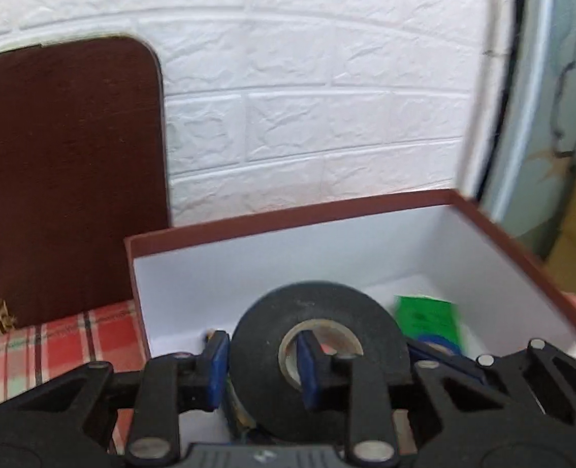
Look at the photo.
Q1. I want to know how far the checked cloth is from the camera. Roughly is fine.
A1. 281 mm.

Q2. Depth of the white brick wall at (322,74) from the viewer? Roughly is fine.
A2. 374 mm.

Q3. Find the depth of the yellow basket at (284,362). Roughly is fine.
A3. No yellow basket visible.

